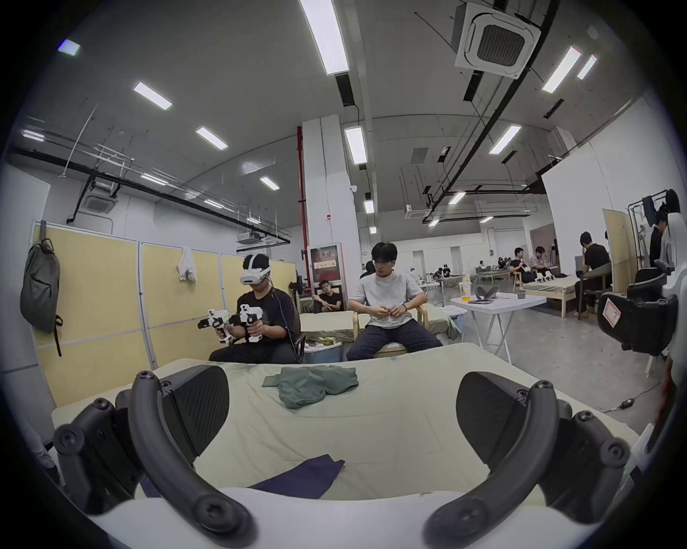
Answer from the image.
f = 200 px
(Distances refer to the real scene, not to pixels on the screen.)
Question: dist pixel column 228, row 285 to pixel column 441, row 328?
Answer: 7.6 feet

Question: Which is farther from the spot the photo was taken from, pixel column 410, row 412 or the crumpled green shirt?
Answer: The crumpled green shirt

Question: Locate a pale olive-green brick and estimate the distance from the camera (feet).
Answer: No pale olive-green brick in view, so I can't say.

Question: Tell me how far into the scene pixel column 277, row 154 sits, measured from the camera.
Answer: 17.6 feet

